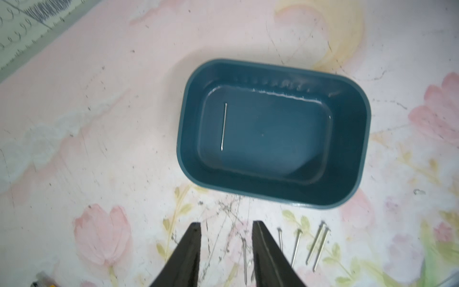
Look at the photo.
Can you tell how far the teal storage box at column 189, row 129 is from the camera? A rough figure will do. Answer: 10 inches.
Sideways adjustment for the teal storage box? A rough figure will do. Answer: Left by 2 inches.
